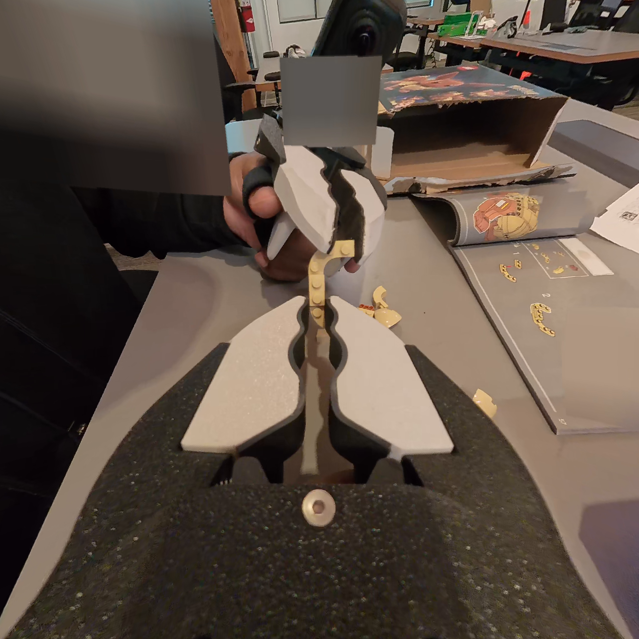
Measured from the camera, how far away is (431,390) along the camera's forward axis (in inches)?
3.11

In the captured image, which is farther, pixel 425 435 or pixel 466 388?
pixel 466 388

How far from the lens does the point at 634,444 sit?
157 millimetres

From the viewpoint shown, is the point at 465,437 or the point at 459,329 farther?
the point at 459,329

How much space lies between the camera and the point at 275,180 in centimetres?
14.8

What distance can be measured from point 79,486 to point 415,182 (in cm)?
41.5

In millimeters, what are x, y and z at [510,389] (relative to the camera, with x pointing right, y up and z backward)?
(128, -47, -183)

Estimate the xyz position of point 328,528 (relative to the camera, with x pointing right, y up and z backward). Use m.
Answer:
(0.002, -0.036, -0.047)

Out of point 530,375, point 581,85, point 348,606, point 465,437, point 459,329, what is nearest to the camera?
point 348,606

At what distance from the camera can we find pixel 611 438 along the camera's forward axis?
0.160m

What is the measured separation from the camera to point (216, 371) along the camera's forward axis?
83 mm

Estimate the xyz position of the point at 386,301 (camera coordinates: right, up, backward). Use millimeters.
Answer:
(60, 16, -244)

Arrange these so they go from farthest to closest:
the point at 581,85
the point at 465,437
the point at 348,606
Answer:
1. the point at 581,85
2. the point at 465,437
3. the point at 348,606

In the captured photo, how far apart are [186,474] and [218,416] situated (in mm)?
15

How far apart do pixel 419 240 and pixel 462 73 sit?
16.18 inches

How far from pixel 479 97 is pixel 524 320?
333 millimetres

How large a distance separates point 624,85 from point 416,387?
3.004 metres

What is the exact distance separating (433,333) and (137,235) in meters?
0.315

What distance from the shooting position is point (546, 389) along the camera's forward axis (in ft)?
0.584

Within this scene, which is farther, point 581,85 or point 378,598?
point 581,85

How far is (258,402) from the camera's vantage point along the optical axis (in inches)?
2.90

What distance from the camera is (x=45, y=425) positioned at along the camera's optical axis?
0.170 metres

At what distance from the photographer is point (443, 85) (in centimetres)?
42.2
